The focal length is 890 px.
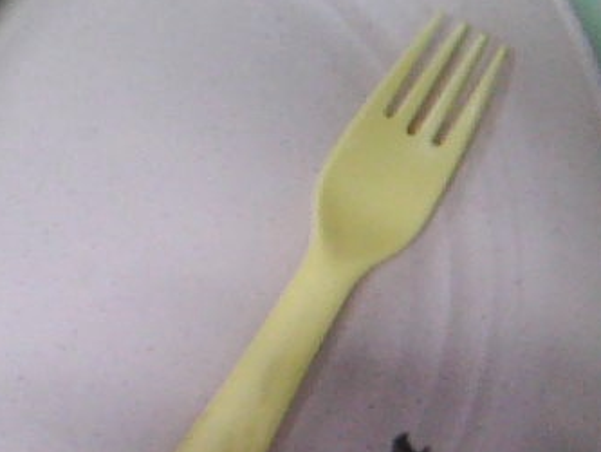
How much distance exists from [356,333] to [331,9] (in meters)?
0.07

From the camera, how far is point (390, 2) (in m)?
0.21

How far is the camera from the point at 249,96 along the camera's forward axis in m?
0.21

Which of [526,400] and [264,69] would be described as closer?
[526,400]

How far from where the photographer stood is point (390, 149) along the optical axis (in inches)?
7.71

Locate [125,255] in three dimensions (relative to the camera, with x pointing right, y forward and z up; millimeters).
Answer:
(-40, 201, -7)

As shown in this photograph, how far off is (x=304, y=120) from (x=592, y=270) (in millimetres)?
71

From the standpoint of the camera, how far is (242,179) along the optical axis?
0.672 feet

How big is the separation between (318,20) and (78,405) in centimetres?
10.4

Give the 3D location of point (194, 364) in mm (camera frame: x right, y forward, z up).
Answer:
(-24, 199, -31)

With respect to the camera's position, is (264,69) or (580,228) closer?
(580,228)

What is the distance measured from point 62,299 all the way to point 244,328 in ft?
0.14

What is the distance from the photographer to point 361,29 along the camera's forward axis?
0.687ft

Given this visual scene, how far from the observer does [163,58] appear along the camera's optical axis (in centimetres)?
20.7

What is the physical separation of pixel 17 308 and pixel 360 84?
0.307 feet

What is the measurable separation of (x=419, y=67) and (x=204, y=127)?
5.0 centimetres

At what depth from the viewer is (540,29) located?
7.66 inches

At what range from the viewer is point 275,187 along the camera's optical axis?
8.07 inches

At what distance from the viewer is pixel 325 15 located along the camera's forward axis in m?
0.21

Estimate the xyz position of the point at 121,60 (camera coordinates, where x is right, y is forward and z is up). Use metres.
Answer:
(-0.041, 0.207, 0.038)
